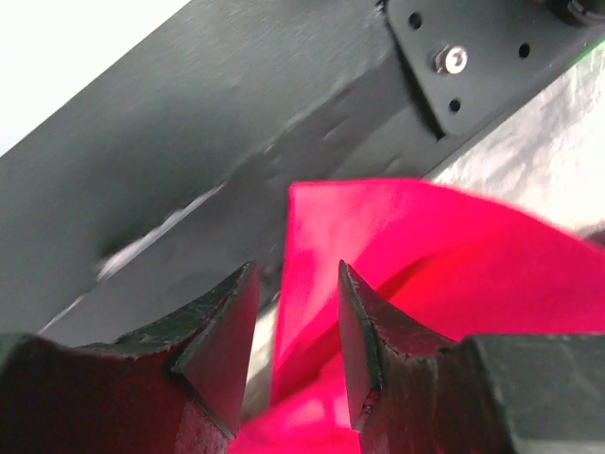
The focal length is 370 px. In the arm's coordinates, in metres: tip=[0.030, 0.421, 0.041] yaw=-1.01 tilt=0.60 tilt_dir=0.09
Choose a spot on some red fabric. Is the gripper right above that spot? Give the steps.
Red fabric: pixel (467, 264)
Where the gripper would land: (282, 247)
Gap right in the picture ≈ 0.077 m
Gap up in the picture ≈ -0.005 m
Picture right, in the arm's axes = (cos(yaw), sin(yaw)) = (cos(-1.01), sin(-1.01)) = (0.532, -0.847)
Picture up, in the arm's axes = (-sin(yaw), cos(yaw)) = (0.847, 0.532)
Move = gap right * picture right + gap up * picture up = 0.077 * (0.532, -0.847) + (-0.005) * (0.847, 0.532) = (0.037, -0.068) m
Goal = tip + move = (0.030, 0.421) + (0.037, -0.068) = (0.067, 0.353) m
Length of the move = sqrt(0.037^2 + (-0.068)^2) = 0.077 m
Lined up (within 0.02 m)? 0.077 >= 0.02, so no
